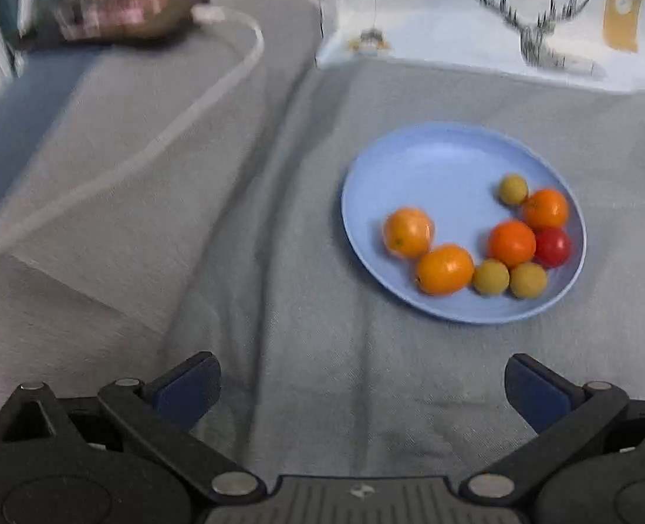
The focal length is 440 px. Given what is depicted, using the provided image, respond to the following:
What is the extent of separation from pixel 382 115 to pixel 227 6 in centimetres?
19.0

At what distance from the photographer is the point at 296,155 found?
0.391m

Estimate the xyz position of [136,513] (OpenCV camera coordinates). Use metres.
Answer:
(-0.028, 0.036, 0.052)

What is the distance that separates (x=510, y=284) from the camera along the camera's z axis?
0.293m

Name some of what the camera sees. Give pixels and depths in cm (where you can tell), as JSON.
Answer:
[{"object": "light blue plate", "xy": [424, 166], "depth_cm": 36.6}, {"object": "red tomato", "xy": [552, 247], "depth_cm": 29.5}, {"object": "white cable", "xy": [240, 71]}]

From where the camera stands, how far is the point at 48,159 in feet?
0.606

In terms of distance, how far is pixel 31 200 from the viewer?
169mm

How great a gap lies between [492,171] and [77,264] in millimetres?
329

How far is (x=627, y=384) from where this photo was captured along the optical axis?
249 mm

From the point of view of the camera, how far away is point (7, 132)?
0.199 metres

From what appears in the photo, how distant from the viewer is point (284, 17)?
35.1cm

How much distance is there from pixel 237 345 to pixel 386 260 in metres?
0.120

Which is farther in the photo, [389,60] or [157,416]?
[389,60]

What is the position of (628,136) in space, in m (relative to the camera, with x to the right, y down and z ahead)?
(0.345, -0.143, 0.391)

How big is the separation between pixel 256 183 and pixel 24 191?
8.90 inches

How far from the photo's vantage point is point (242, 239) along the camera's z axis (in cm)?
34.0

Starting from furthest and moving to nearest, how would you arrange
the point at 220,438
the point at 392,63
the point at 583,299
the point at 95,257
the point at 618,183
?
the point at 392,63
the point at 618,183
the point at 583,299
the point at 220,438
the point at 95,257

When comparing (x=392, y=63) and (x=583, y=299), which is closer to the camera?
(x=583, y=299)
